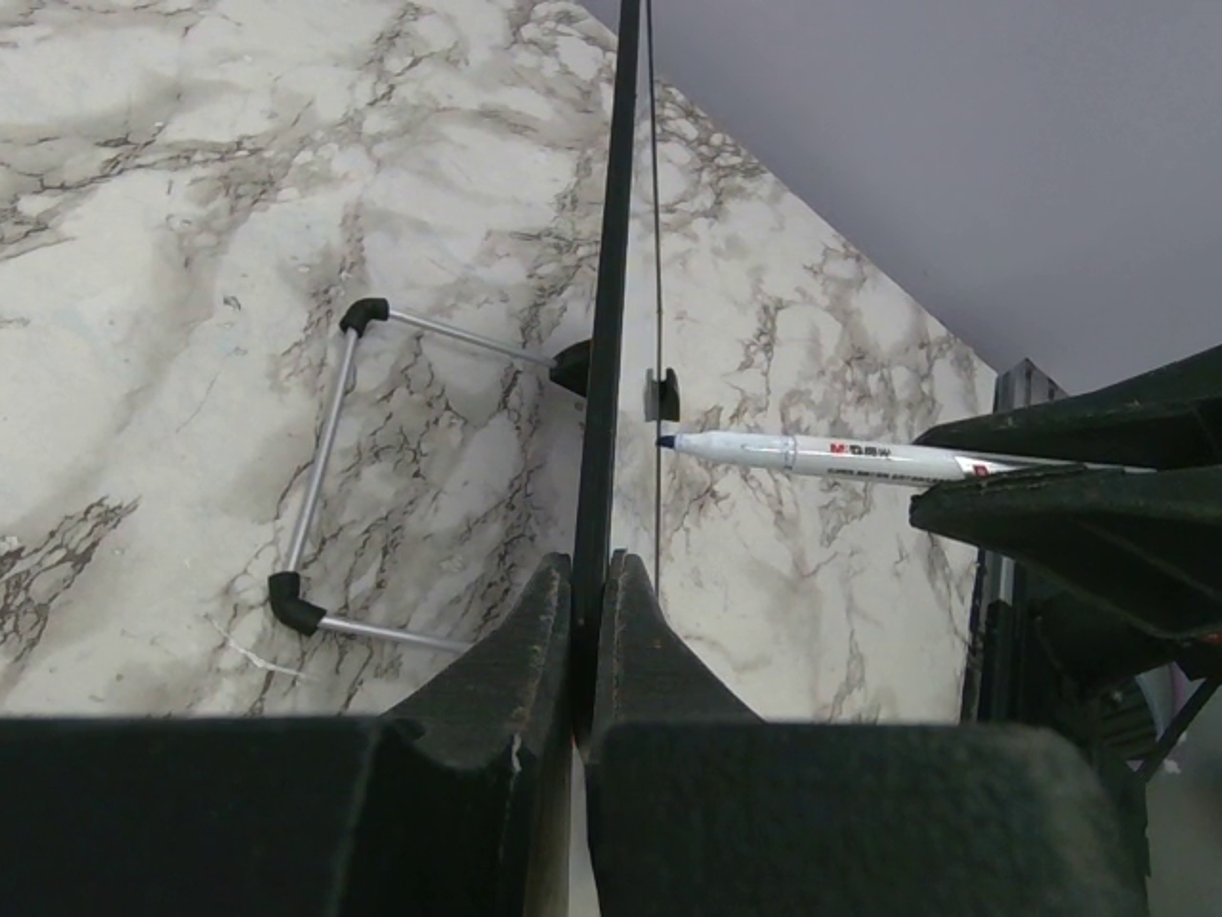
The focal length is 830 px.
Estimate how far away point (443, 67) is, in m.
0.519
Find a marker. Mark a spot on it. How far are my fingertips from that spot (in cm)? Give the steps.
Where the fingertips would meet: at (593, 573), depth ≈ 14.9 cm
Marker: at (848, 459), depth ≈ 20.1 cm
Ahead = object depth − fingertip depth = 20.1 − 14.9 = 5.2 cm
Right of the fingertips ≈ 5.9 cm
Down from the fingertips ≈ -2.1 cm
Total distance = √(ahead² + right² + down²) = √(5.2² + 5.9² + (-2.1)²) = 8.1 cm
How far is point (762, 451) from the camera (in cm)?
20.4
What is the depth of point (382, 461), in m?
0.345
